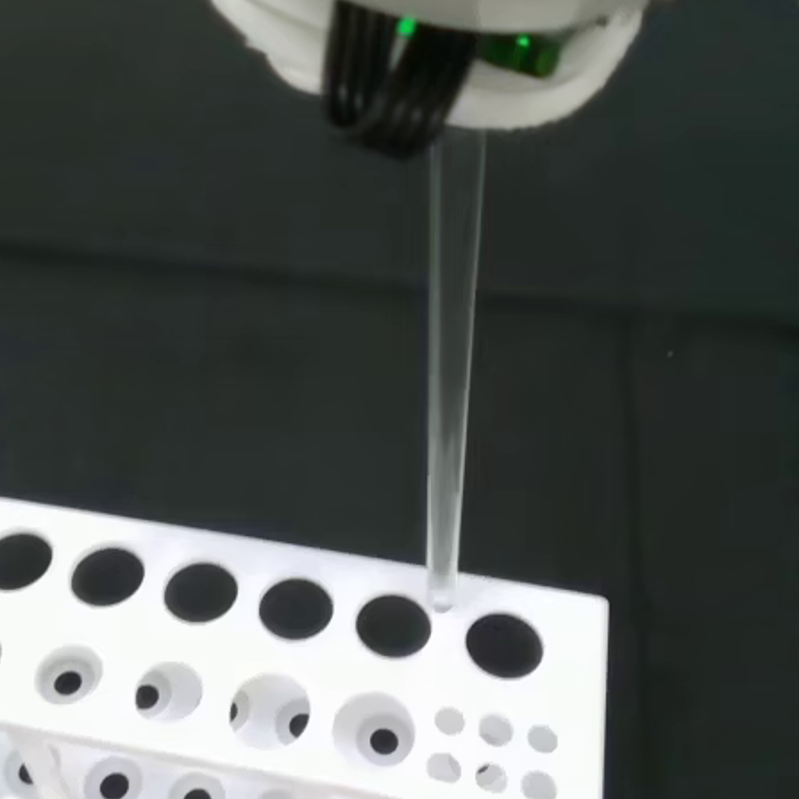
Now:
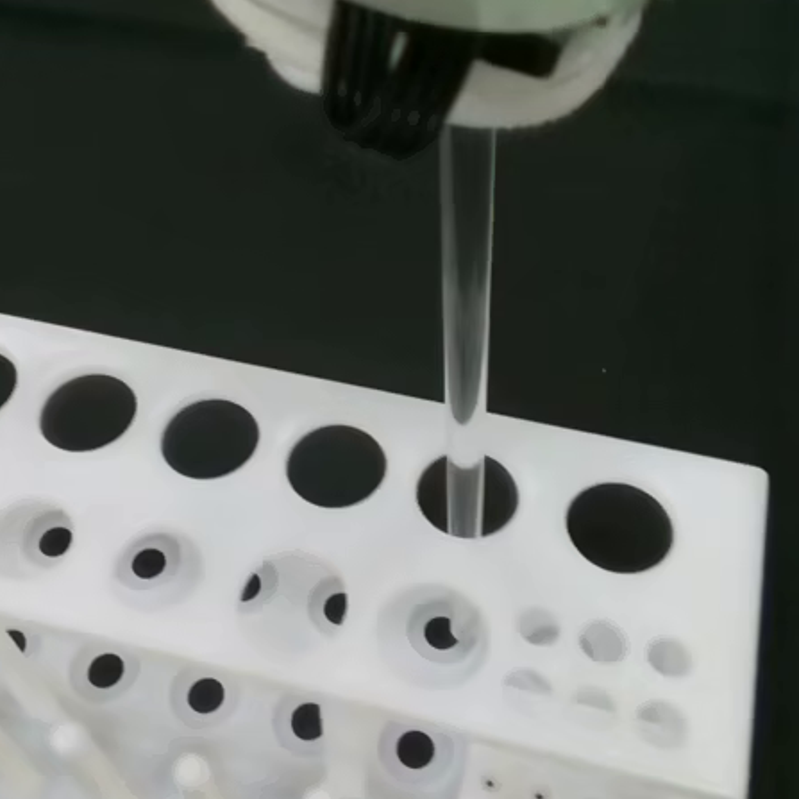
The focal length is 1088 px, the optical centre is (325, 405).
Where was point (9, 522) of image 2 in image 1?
[51, 663]
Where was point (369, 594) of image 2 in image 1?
[324, 703]
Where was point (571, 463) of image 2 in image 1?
[467, 599]
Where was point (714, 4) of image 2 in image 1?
[579, 226]
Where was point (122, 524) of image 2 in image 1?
[139, 658]
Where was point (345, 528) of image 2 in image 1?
[305, 654]
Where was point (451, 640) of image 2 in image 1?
[391, 748]
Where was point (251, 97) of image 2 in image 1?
[213, 310]
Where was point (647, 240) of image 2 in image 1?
[534, 417]
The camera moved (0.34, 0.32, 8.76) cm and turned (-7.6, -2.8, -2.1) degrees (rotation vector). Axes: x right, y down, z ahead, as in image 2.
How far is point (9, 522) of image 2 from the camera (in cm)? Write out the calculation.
Match in image 1: (51, 663)
Lens distortion: small
Without the rotation = (51, 663) rotated by (7.6, 2.8, 2.1) degrees = (106, 504)
Parallax in x = 106 − 9 = 97 px
Pixels from centre = 106 − 325 = -219 px
Depth = (focal length × move right − pixels from centre × move ahead) / parallax = (1088 × 0.34 − (-219) × 8.76) / 97 = (369.92 − (-1918.44)) / 97 = 2288.36 / 97 = 23.6 cm
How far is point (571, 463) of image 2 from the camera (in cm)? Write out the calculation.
Match in image 1: (467, 599)
Lens distortion: small
Without the rotation = (467, 599) rotated by (7.6, 2.8, 2.1) degrees = (514, 460)
Parallax in x = 514 − 571 = -57 px
Pixels from centre = 514 − 325 = 189 px
Depth = (focal length × move right − pixels from centre × move ahead) / parallax = (1088 × 0.34 − 189 × 8.76) / (-57) = (369.92 − 1655.64) / (-57) = -1285.72 / (-57) = 22.6 cm
